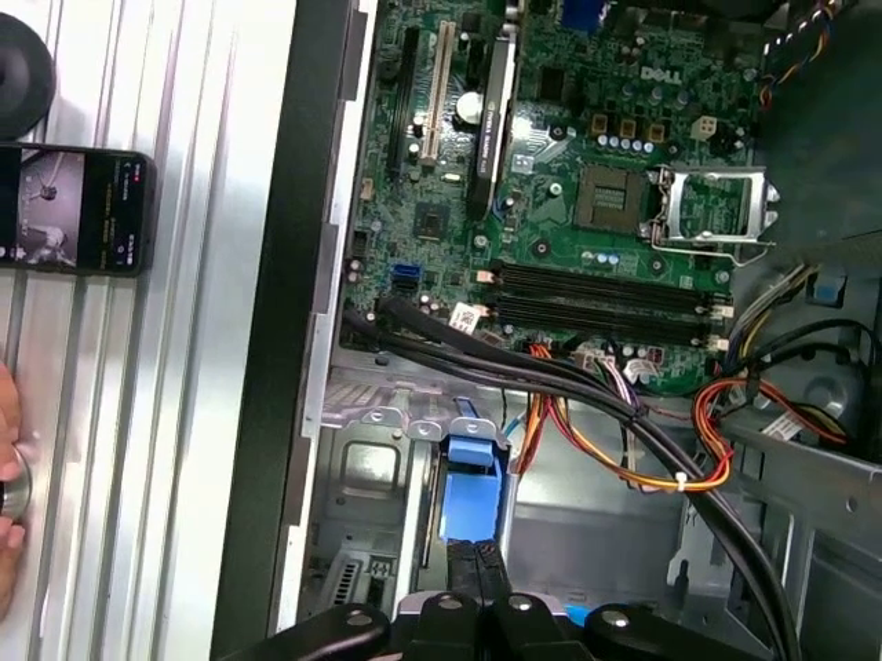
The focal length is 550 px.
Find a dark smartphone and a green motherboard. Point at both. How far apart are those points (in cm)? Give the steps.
Dark smartphone: at (75, 203), depth ≈ 34.3 cm
Green motherboard: at (616, 95), depth ≈ 34.7 cm
Gap across the image ≈ 35.2 cm
Depth gap = 34.7 - 34.3 = 0.4 cm
Straight-line distance = √(gap across the image² + depth gap²) = √(35.2² + 0.4²) = 35.2 cm
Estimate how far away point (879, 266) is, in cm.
32.3
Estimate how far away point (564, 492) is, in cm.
36.7
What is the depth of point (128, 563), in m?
0.361
